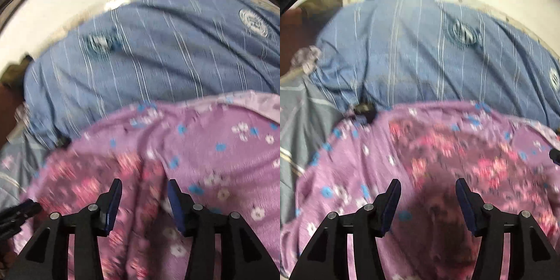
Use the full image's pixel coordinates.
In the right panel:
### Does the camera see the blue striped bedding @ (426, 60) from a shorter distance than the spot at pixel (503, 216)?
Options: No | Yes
No

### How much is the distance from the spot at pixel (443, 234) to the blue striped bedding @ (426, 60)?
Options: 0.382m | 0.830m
0.382m

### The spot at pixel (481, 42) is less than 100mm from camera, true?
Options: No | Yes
No

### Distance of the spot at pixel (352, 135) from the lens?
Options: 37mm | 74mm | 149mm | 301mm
301mm

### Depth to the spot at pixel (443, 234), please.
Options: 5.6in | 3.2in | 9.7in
5.6in

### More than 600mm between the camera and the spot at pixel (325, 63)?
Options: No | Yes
No

